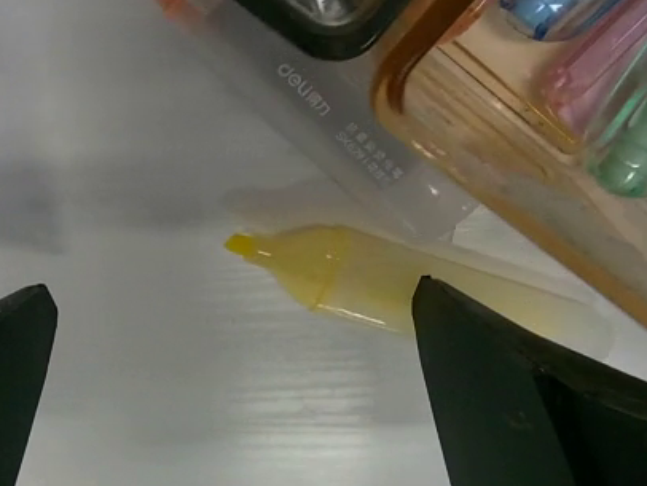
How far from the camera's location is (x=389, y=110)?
0.267 ft

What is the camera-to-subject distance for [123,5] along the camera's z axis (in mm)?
128

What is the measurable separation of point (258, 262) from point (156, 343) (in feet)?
0.138

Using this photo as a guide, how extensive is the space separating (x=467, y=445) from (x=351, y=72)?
0.263 feet

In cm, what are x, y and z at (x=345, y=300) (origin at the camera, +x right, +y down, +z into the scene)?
(0.5, 1.5, 16.5)

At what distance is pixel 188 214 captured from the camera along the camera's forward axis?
6.15 inches

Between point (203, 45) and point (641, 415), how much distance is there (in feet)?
0.347

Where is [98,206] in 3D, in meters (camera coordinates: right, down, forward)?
(-0.056, -0.009, 0.152)

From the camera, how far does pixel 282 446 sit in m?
0.204

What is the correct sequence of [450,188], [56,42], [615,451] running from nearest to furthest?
1. [615,451]
2. [56,42]
3. [450,188]

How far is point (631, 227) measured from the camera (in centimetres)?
16.7

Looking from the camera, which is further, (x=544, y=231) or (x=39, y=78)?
(x=39, y=78)

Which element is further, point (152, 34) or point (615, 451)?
point (152, 34)

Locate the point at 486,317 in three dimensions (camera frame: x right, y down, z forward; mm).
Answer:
(30, 14, 120)

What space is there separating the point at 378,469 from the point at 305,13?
0.577 ft

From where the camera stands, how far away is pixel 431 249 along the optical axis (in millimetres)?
169

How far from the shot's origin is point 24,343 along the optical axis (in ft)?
0.413

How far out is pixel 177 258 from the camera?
6.41 inches

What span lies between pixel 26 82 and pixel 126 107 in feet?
0.075

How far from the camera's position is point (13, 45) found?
0.424ft

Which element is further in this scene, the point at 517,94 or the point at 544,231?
the point at 517,94

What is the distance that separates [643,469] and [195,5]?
112 millimetres

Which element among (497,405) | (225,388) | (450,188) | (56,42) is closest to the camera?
(497,405)
